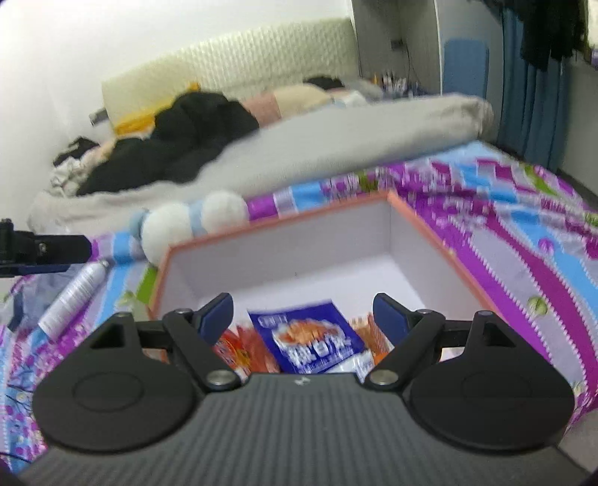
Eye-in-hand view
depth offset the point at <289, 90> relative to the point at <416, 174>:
55.8 centimeters.
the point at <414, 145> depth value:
68.6 centimeters.
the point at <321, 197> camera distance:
56.1 centimeters.
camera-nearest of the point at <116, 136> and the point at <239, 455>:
The point at <239, 455>.
